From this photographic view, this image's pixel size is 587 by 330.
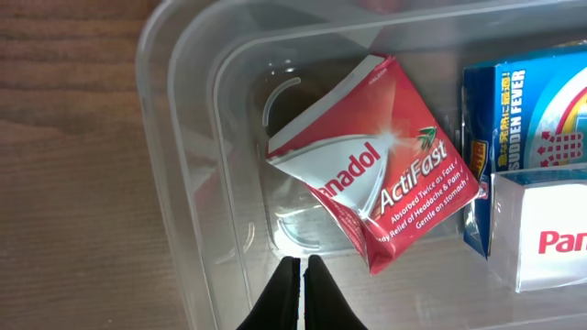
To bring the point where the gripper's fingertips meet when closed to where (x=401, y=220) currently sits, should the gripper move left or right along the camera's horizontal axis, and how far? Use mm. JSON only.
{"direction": "right", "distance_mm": 46}

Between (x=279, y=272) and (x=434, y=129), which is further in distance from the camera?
(x=434, y=129)

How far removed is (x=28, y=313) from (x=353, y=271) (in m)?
0.198

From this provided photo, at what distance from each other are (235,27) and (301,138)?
0.071m

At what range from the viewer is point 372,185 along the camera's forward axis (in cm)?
12.5

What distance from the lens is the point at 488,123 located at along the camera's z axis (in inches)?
5.32

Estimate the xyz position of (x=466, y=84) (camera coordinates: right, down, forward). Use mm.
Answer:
(86, -41, 149)

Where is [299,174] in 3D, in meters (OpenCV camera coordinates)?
(0.001, 0.004, 0.127)

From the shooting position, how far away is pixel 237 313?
0.611 feet

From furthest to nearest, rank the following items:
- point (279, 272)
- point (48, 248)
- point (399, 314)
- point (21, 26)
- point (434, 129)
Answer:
point (399, 314), point (48, 248), point (21, 26), point (434, 129), point (279, 272)

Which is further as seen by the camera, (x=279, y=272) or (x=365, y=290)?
(x=365, y=290)

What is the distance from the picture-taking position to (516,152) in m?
0.139

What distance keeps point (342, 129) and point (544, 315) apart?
196mm

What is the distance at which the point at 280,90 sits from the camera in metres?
0.157

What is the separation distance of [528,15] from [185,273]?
0.784ft

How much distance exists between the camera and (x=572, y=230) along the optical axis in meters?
0.118

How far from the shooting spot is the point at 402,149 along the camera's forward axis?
4.84 inches

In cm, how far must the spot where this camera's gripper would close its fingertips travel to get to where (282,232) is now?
8.0

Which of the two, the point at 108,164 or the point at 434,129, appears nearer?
the point at 434,129

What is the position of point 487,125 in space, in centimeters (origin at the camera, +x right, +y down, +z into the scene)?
(8.8, -1.8, 13.6)

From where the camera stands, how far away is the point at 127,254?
6.83 inches

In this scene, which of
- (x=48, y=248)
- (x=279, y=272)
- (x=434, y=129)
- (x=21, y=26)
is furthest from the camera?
(x=48, y=248)

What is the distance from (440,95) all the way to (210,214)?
145 millimetres

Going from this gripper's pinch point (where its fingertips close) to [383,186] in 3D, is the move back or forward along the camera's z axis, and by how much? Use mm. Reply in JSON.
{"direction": "forward", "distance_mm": 29}

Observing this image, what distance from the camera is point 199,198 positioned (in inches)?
6.61

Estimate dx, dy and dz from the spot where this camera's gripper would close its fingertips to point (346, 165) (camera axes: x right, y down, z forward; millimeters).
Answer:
(22, -34, 29)

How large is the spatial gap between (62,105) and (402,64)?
17.9cm
